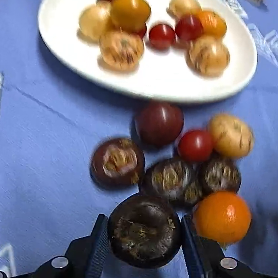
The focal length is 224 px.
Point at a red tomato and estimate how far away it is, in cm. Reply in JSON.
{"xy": [195, 145], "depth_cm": 17.7}
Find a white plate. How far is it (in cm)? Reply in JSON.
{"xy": [162, 80], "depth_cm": 21.0}
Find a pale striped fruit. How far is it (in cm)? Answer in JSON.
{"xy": [231, 135], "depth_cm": 17.8}
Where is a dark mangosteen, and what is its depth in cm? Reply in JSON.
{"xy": [144, 232], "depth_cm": 10.9}
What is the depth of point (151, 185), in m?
0.168
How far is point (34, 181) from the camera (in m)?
0.165
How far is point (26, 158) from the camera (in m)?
0.168
